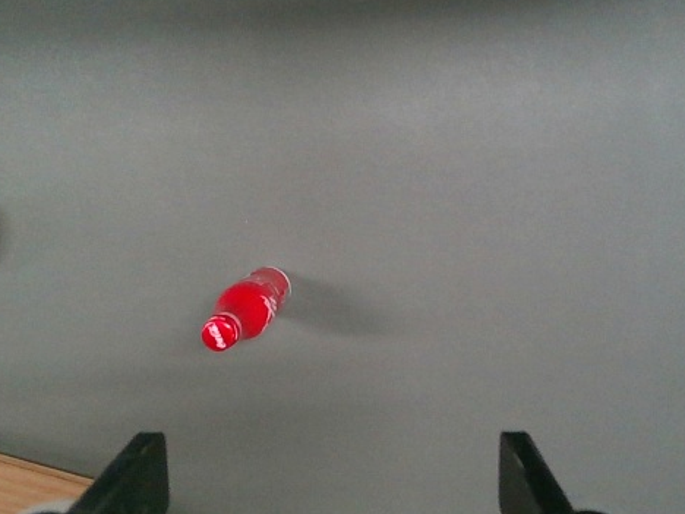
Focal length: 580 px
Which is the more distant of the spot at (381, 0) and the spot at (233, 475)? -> spot at (233, 475)
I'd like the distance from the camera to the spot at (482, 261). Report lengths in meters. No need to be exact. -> 0.62
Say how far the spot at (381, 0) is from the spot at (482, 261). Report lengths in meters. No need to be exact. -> 0.29
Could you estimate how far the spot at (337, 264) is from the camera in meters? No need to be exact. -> 0.63
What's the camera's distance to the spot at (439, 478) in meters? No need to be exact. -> 0.67
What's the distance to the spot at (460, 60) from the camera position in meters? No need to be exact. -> 0.58
